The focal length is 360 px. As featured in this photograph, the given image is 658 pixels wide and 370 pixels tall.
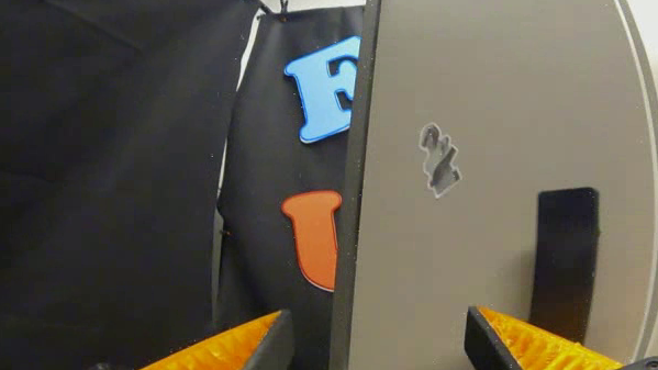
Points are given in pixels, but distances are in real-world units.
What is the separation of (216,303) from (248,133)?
0.604 metres

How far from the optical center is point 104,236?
667 mm

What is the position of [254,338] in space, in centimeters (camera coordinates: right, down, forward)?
(-3.1, 6.8, 12.4)

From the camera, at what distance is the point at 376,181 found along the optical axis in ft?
1.105

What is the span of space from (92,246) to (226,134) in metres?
0.569

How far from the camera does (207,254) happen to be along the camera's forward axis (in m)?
0.965

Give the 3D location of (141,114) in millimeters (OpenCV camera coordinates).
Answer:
(-458, -178, 744)

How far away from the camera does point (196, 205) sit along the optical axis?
3.057 ft

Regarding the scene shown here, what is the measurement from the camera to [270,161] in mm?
1015

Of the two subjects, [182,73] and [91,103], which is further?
[182,73]

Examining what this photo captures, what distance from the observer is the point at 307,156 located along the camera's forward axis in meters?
1.001

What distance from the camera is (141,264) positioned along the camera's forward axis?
750 millimetres

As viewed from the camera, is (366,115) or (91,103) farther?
(91,103)

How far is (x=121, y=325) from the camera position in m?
0.676

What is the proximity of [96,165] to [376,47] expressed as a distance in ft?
2.116

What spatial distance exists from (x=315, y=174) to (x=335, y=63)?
1.301 feet

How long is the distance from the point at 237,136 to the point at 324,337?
710mm

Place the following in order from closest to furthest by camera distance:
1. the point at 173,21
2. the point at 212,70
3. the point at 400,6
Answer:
the point at 400,6, the point at 173,21, the point at 212,70

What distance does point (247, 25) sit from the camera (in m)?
1.086

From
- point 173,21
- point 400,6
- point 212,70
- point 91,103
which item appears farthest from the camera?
point 212,70

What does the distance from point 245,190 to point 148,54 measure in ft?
1.670

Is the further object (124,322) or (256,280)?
(256,280)

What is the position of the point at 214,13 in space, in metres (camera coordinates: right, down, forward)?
(-0.370, -0.578, 0.916)
